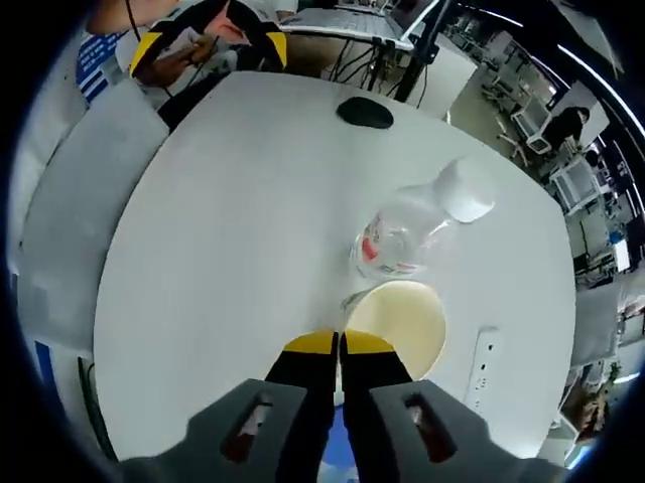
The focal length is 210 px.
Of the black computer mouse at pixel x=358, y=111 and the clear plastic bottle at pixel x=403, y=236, the clear plastic bottle is taller.
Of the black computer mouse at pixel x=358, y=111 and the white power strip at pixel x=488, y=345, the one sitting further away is the black computer mouse.
